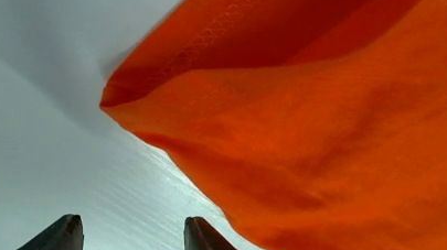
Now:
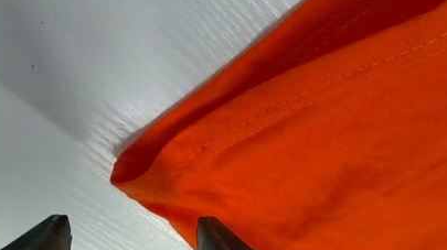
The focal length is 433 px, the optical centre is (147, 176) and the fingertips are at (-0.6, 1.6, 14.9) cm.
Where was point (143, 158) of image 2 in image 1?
[133, 82]
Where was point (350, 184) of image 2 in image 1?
[381, 106]
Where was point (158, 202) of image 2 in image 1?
[155, 133]
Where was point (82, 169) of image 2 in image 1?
[72, 96]
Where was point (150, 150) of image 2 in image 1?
[140, 73]
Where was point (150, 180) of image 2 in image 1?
[144, 107]
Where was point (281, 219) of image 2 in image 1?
[300, 153]
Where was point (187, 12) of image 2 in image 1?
out of view
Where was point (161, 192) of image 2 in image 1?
[157, 121]
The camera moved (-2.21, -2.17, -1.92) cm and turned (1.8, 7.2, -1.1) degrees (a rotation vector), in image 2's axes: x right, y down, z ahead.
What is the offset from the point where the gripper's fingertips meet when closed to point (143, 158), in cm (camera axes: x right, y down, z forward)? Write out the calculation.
In image 1: (133, 82)
Lens distortion: small
With the camera's turn undone = (133, 82) rotated by (-1.8, -7.2, 1.1) degrees = (80, 94)
Parallax in y = 94 - 158 = -64 px
Pixels from centre = 94 - 176 = -82 px
Depth = (focal length × move down - pixels from centre × move ahead) / parallax = (433 × (-2.17) - (-82) × (-1.92)) / (-64) = (-939.61 - 157.44) / (-64) = -1097.05 / (-64) = 17.1 cm
Right of the camera = (x - centre x) × depth / focal length = (143 - 147) × 17.1 / 433 = -0.2 cm
Down from the camera = (y - centre y) × depth / focal length = (158 - 176) × 17.1 / 433 = -0.7 cm
Offset = (right, down, depth) - fingertips = (-0.2, -0.7, 17.1) - (-0.6, 1.6, 14.9) = (0.4, -2.3, 2.2) cm
Between the fingers? no
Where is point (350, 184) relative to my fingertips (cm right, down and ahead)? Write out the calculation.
In image 1: (381, 106)
Lens distortion: small
With the camera's turn undone = (381, 106) rotated by (-1.8, -7.2, 1.1) degrees = (315, 127)
Parallax in y = 127 - 184 = -57 px
Pixels from centre = 127 - 176 = -49 px
Depth = (focal length × move down - pixels from centre × move ahead) / parallax = (433 × (-2.17) - (-49) × (-1.92)) / (-57) = (-939.61 - 94.08) / (-57) = -1033.69 / (-57) = 18.1 cm
Right of the camera = (x - centre x) × depth / focal length = (350 - 147) × 18.1 / 433 = 8.5 cm
Down from the camera = (y - centre y) × depth / focal length = (184 - 176) × 18.1 / 433 = 0.3 cm
Offset = (right, down, depth) - fingertips = (8.5, 0.3, 18.1) - (-0.6, 1.6, 14.9) = (9.1, -1.3, 3.2) cm
Between the fingers? no
